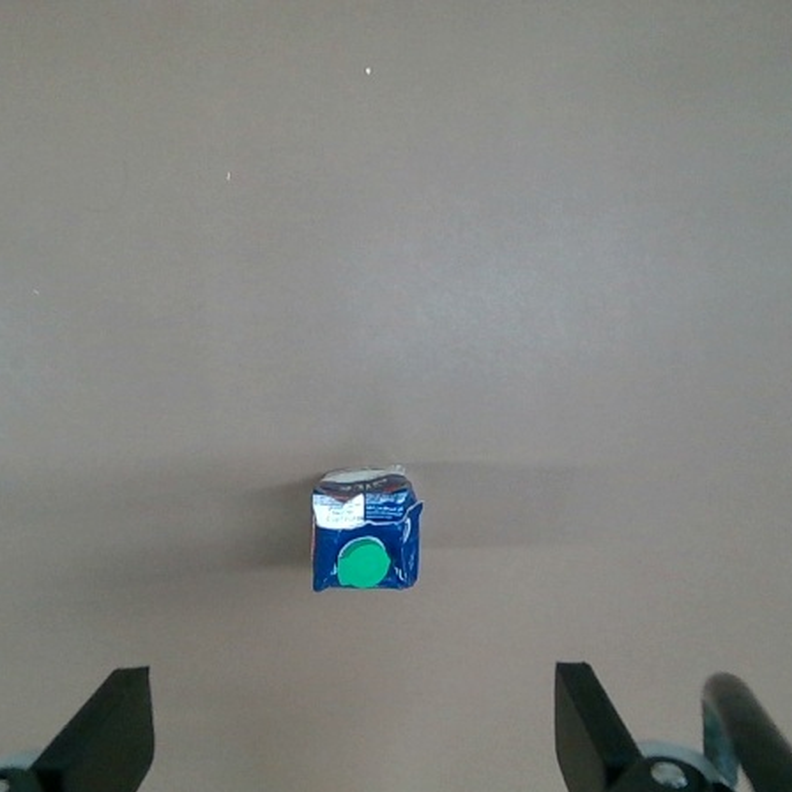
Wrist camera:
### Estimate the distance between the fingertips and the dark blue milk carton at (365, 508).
It's 28.0 cm.

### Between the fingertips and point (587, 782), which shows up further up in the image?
The fingertips are further up in the image.

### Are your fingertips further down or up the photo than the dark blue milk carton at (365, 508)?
The fingertips are further down in the photo.

